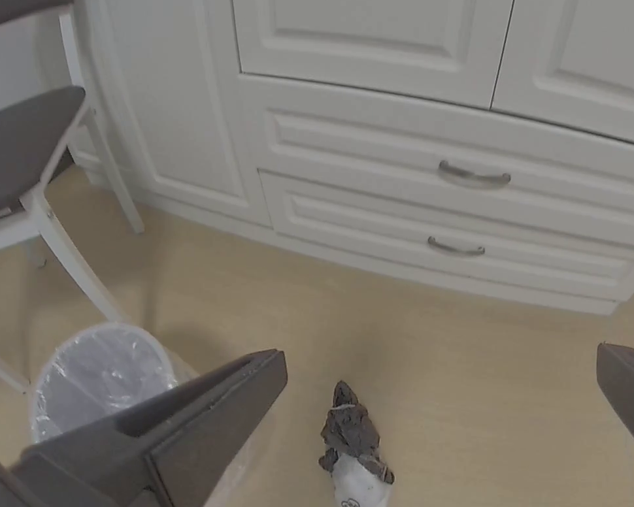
Judge whether the spot at pixel (211, 458) lies more than 0.1 m away from the camera. Write 1 for yes and 0 for no.

0

Distance from camera to the spot at pixel (448, 159): does it exceed 0.9 m? Write 1 for yes and 0 for no.

0

What distance is the spot at pixel (606, 217) from the camera at? Roughly is fine. Answer in a sentence.

Its depth is about 0.40 m.

Is the spot at pixel (382, 462) nearer the camera than the spot at pixel (542, 24) is? Write 1 for yes and 0 for no.

0

What's the depth of the spot at pixel (257, 2) in this frame? Roughly is fine. Tell me briefly.

Roughly 0.42 m from the viewpoint.

Distance of the spot at pixel (559, 134) from the lens? Roughly is fine. Tell me briefly.

Approximately 0.35 m.

